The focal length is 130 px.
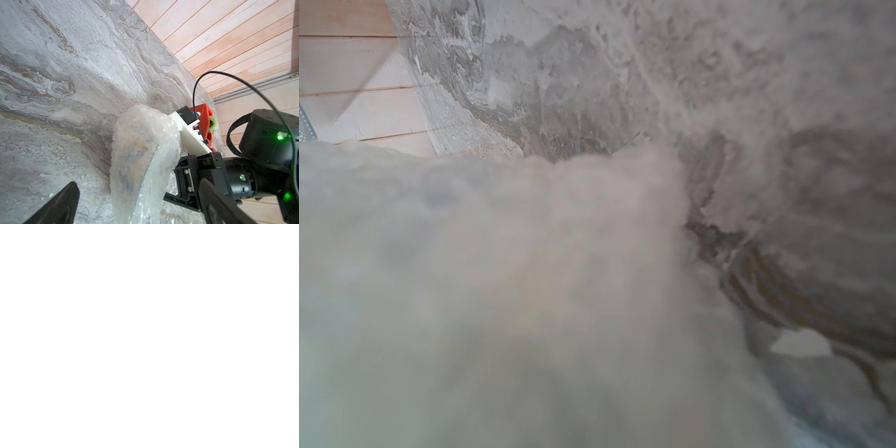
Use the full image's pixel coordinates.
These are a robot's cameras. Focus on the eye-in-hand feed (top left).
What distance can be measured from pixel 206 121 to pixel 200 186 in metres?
0.307

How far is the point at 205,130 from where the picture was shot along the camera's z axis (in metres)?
0.369

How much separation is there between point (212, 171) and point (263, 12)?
1.670ft

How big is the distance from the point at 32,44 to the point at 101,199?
20.3 centimetres

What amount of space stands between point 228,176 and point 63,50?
273 millimetres

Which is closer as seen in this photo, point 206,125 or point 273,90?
point 206,125

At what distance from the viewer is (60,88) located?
0.155 meters

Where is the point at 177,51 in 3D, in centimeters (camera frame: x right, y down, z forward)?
(10.3, -21.9, 49.9)

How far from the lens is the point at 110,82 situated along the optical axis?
22.1 centimetres

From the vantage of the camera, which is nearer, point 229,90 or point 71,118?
point 71,118

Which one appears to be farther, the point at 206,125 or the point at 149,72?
the point at 206,125

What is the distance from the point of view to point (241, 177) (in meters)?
0.169

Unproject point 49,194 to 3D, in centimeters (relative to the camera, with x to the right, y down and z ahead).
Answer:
(-10.4, 8.1, 12.1)

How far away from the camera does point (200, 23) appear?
1.372 ft

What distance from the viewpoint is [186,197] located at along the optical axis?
16.4 cm

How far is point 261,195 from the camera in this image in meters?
0.168

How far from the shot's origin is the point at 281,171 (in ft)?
0.514

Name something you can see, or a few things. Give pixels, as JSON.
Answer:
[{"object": "bubble wrap", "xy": [145, 136]}, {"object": "wrapped bowl", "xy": [134, 166]}]
